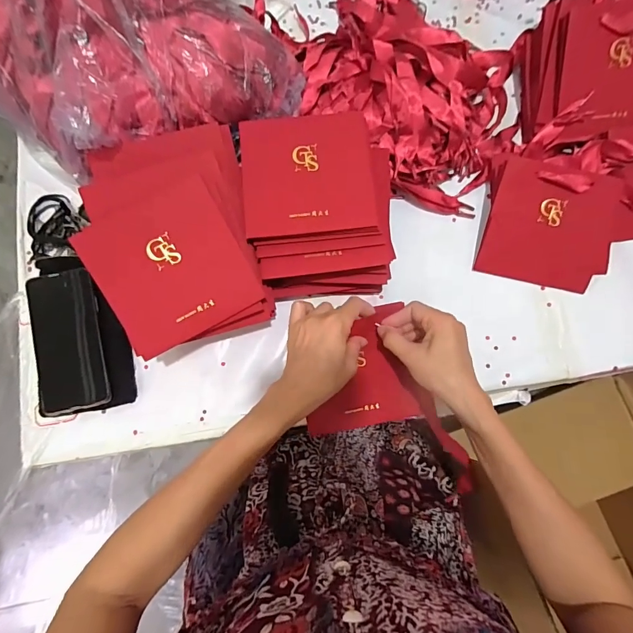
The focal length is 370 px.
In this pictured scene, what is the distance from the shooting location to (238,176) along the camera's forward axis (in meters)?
0.403

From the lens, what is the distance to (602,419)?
665 mm

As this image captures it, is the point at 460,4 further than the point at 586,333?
Yes

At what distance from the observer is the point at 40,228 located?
0.487 m

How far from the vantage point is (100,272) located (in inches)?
14.11

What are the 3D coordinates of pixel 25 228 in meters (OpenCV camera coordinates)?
(-0.386, -0.117, 0.491)

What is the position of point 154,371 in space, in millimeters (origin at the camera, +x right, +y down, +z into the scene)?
(-203, 69, 465)

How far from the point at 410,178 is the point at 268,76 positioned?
0.206 meters

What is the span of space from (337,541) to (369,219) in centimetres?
31.2

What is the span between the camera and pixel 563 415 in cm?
70.7

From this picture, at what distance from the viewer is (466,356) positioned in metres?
0.385

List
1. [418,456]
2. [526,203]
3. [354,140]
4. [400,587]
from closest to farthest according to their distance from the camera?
[400,587] < [354,140] < [526,203] < [418,456]

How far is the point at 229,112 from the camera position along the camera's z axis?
0.405 m

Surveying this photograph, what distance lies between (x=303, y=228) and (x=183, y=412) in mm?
265

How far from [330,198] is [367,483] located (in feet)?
1.149

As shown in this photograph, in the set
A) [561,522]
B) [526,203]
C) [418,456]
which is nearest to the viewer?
[561,522]

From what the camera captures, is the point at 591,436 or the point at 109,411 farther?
the point at 591,436

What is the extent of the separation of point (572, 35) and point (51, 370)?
0.746 metres

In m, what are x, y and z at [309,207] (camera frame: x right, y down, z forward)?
(-0.007, -0.118, 0.399)

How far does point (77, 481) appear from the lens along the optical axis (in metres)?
1.220

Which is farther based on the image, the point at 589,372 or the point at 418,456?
the point at 418,456

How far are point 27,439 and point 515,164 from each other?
676 mm

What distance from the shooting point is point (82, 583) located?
29.1 centimetres
